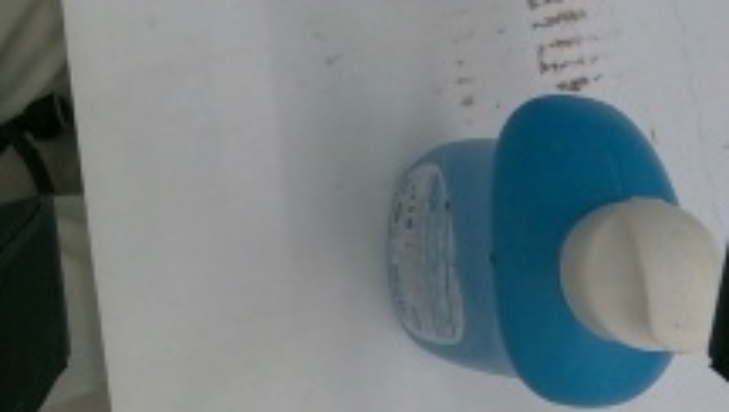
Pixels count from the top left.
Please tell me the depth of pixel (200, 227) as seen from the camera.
33.3 cm

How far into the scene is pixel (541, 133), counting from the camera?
19.6 cm

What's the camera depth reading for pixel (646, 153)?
19.3 cm

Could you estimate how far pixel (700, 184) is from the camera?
37.2 cm

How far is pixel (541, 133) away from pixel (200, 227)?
18.6 cm

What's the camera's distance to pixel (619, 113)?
20.3 cm

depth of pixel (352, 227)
34.4 cm

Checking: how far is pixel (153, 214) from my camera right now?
33.0 cm

